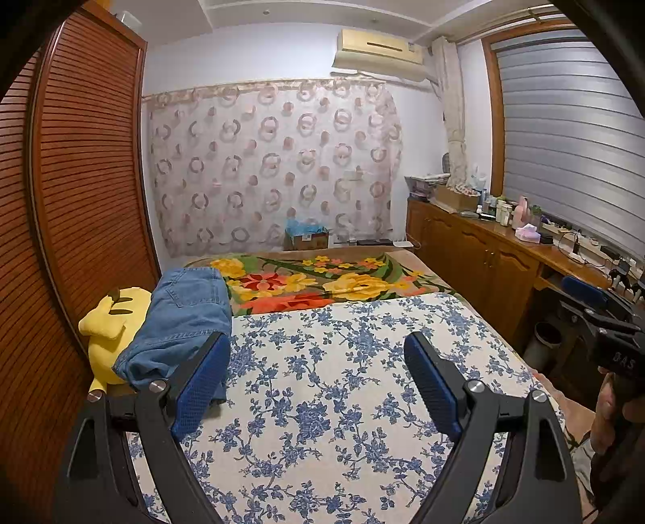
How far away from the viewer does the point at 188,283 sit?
1.385 ft

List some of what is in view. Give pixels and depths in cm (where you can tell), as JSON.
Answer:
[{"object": "blue-and-white floral sheet", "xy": [342, 383], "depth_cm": 34.5}, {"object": "flowered blanket", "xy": [322, 282], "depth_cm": 117.0}, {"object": "cardboard box", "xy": [306, 238], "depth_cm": 190.3}, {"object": "wooden cabinet", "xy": [483, 250], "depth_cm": 131.0}, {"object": "brown slatted wardrobe", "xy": [80, 181]}, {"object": "yellow plush toy", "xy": [109, 323], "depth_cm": 46.2}]

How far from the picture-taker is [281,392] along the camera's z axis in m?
0.33

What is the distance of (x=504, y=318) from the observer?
1143 mm

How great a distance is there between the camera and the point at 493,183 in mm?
1471

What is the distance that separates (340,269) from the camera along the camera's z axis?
50.85 inches

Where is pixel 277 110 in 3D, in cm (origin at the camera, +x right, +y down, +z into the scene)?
(-30.5, -127.2, 168.2)

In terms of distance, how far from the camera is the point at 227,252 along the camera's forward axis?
81.25 inches

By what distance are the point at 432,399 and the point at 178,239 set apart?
2277mm

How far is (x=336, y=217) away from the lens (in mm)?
2108

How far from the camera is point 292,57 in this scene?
4.905ft

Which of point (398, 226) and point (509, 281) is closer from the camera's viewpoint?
point (509, 281)

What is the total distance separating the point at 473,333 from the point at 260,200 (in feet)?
6.06

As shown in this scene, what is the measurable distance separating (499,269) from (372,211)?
1.22 m

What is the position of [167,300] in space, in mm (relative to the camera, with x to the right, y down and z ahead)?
(-260, 52, 380)

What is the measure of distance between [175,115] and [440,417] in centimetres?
230.6

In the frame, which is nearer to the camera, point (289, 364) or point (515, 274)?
point (289, 364)

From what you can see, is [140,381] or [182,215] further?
[182,215]
